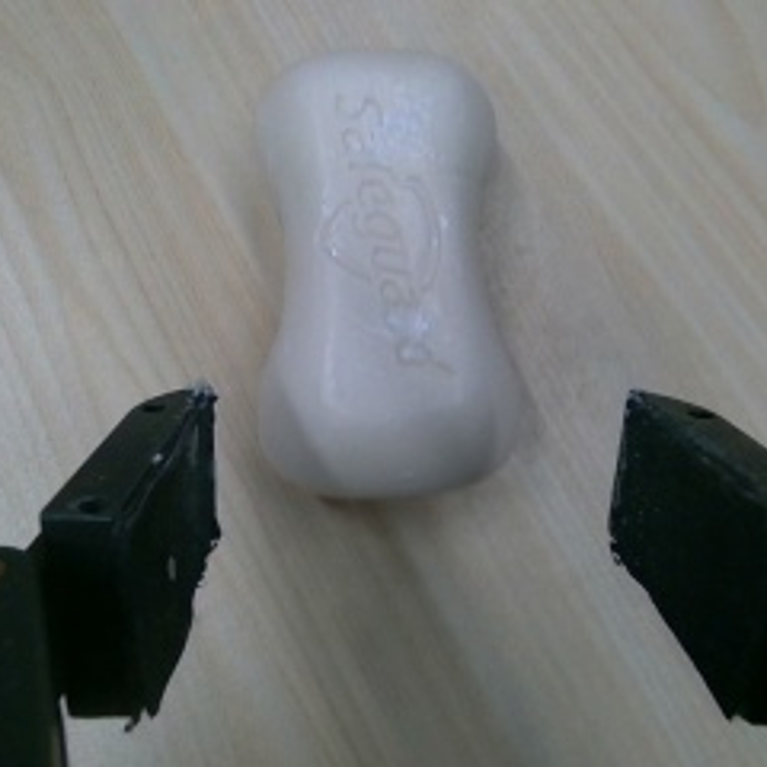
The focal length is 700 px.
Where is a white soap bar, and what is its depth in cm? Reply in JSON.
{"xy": [391, 391], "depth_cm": 12.5}
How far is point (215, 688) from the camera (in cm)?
14.6
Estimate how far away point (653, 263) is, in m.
0.167
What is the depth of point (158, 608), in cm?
7.6
